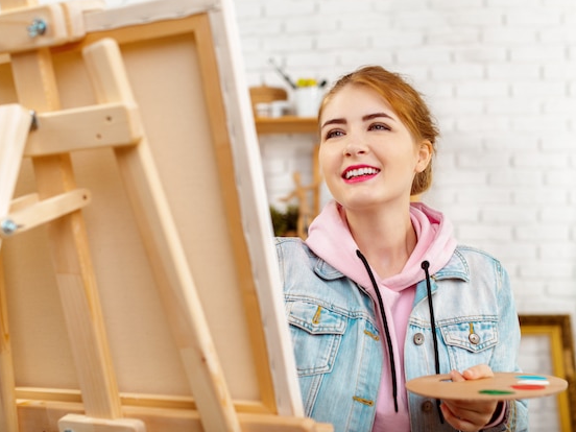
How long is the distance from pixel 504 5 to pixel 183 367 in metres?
2.77

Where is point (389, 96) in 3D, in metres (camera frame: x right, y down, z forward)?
(0.23, -0.27, 1.49)

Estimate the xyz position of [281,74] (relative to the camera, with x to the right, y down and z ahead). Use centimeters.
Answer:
(-3, -68, 322)

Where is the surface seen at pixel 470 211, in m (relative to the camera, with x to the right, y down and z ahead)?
(0.88, -0.02, 3.20)

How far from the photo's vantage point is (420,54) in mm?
3197

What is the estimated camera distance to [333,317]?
144cm

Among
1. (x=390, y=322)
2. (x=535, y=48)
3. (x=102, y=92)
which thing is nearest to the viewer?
(x=102, y=92)

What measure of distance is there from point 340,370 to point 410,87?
69 centimetres

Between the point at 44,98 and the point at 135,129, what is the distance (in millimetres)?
148

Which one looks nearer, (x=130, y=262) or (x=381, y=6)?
(x=130, y=262)

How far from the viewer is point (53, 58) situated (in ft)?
2.94

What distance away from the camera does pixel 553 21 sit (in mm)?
3121

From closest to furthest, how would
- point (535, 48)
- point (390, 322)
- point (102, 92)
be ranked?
1. point (102, 92)
2. point (390, 322)
3. point (535, 48)

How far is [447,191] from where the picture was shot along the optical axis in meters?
3.22

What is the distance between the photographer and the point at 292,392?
90 centimetres

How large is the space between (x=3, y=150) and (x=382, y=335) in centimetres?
88

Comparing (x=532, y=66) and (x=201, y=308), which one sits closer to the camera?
(x=201, y=308)

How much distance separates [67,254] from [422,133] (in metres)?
0.96

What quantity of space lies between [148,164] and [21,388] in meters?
0.47

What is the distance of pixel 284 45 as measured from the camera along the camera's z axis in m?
3.27

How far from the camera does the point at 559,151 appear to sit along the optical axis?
124 inches

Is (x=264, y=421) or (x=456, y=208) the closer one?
(x=264, y=421)

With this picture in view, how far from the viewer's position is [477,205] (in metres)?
3.20
